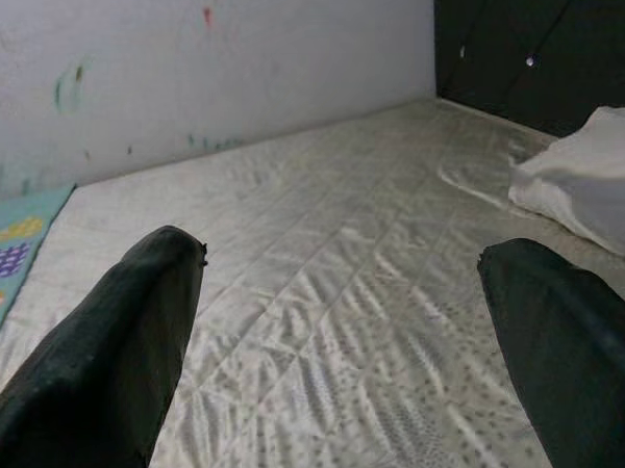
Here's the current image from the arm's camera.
Depth to pixel (446, 333), please. No need to be exact. Tell me briefly.
=> 23 inches.
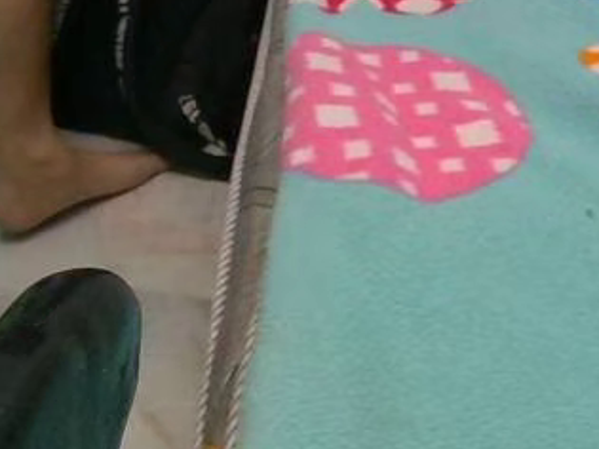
Depth to pixel (413, 124), please. No need to be exact. Tell me briefly.
=> 14 inches.
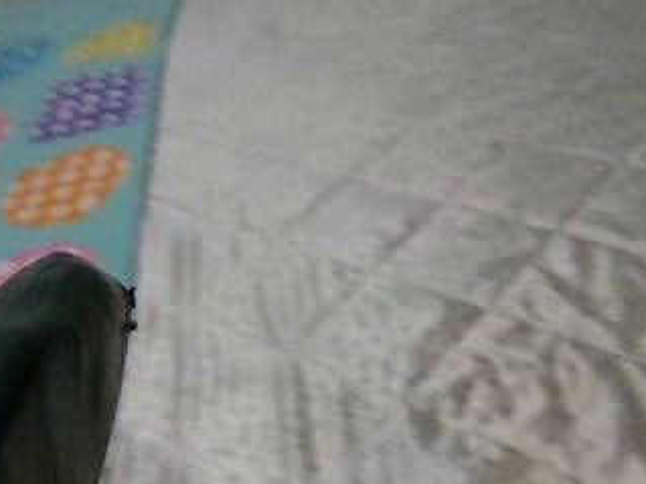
Depth to pixel (584, 254), please. No need to be exact. Tell me briefly.
=> 23 inches.
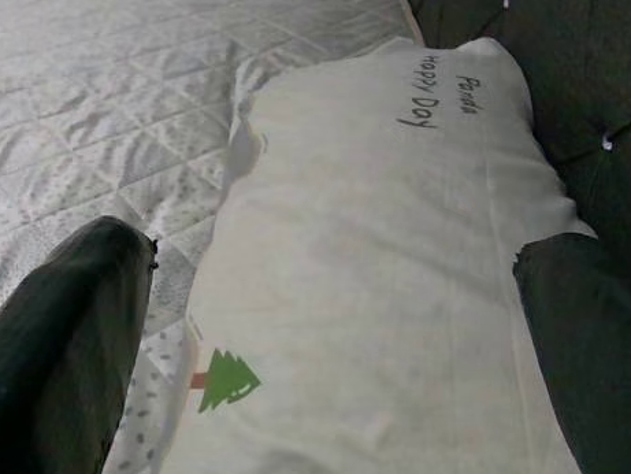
Depth to pixel (192, 271), please. No need to be exact. Tell me briefly.
=> 22 inches.
